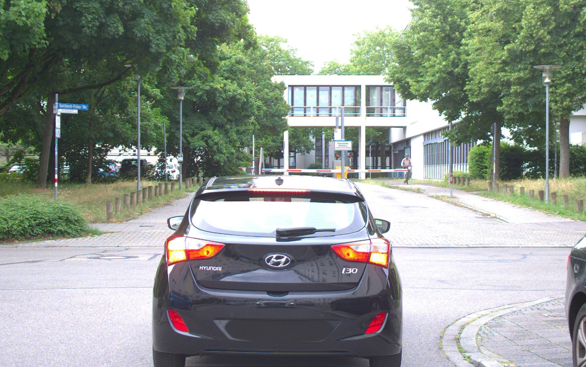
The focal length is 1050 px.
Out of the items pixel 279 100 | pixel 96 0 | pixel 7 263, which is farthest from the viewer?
pixel 279 100

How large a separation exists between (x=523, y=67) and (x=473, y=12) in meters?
6.88

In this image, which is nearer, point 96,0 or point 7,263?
point 7,263

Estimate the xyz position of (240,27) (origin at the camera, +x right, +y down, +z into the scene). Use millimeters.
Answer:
(-1674, -4939, 33516)

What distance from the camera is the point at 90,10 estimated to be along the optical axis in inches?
1022

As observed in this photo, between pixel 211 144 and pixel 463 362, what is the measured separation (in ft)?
148

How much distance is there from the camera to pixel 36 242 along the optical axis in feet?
69.9

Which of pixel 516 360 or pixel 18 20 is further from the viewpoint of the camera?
pixel 18 20

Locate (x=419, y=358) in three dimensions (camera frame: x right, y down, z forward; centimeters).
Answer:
(103, 142, 858)

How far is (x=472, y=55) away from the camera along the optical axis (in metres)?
44.7

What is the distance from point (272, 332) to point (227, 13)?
86.9ft

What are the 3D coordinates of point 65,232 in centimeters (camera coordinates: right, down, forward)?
(-487, 104, 2243)

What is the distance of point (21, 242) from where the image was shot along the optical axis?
839 inches

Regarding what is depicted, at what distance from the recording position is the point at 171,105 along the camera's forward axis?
5366cm

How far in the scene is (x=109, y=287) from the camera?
13359mm

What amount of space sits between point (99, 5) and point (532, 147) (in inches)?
1265

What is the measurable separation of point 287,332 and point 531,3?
37560 mm

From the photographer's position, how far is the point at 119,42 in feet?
104

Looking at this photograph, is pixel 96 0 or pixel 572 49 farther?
pixel 572 49

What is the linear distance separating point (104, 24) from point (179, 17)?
2.55 m

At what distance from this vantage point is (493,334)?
32.9 ft

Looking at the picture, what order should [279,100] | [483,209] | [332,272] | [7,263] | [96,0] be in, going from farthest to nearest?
1. [279,100]
2. [483,209]
3. [96,0]
4. [7,263]
5. [332,272]

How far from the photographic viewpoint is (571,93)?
128 feet
